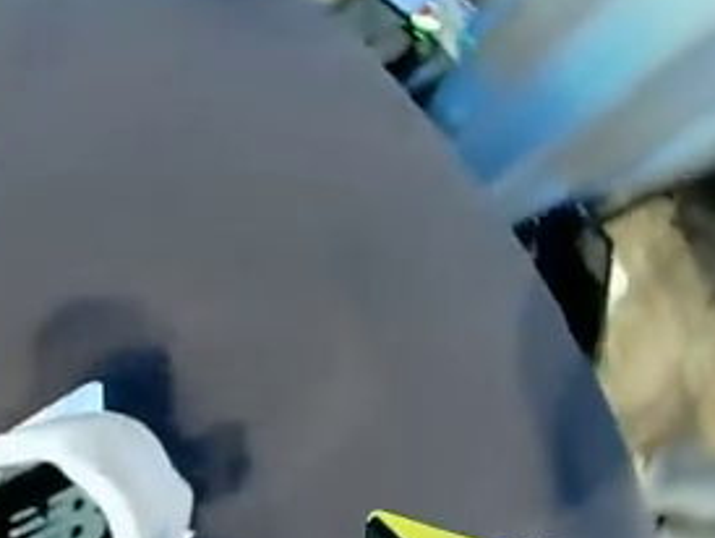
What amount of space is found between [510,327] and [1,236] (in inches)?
12.40

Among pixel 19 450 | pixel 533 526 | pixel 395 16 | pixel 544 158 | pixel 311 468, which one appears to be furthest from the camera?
pixel 395 16

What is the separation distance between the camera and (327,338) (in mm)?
305

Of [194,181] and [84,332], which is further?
[194,181]

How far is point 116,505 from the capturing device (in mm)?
143

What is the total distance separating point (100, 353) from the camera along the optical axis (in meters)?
0.25

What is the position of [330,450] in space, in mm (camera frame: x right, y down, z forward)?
(-12, 97, 289)

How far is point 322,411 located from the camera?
29.3cm

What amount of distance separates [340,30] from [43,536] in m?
0.36

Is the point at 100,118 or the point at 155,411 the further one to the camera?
the point at 100,118

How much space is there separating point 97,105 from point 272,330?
6.54 inches

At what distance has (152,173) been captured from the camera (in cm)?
29.0

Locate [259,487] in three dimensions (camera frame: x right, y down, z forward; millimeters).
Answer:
(-47, 113, 269)

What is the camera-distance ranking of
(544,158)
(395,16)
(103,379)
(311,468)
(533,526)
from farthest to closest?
(395,16), (544,158), (533,526), (311,468), (103,379)

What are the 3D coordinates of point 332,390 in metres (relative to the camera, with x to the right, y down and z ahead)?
(-0.012, 0.066, 0.298)

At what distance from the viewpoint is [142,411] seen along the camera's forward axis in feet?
0.83

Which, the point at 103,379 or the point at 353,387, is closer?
the point at 103,379

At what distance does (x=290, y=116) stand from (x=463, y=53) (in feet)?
1.63

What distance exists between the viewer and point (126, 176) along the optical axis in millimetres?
284

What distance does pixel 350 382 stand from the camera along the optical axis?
0.30 meters

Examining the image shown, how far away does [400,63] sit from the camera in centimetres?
100.8

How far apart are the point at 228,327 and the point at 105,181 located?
0.348ft

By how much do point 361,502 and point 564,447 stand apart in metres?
0.16
